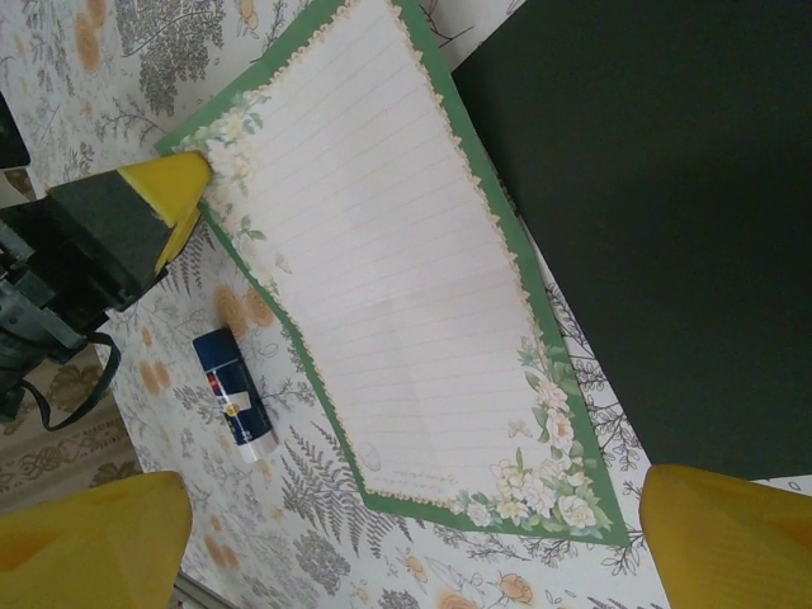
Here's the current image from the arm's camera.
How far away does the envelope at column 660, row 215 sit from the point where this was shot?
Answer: Roughly 15.6 cm
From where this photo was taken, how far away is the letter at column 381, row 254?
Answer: Roughly 24.0 cm
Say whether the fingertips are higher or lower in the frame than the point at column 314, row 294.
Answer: Lower
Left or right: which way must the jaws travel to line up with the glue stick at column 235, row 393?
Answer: Left
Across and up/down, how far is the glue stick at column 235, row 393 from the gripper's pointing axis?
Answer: Left 12.2 cm, down 13.3 cm
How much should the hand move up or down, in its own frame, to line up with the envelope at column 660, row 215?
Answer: Up 3.1 cm
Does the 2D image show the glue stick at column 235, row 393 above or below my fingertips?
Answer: Above
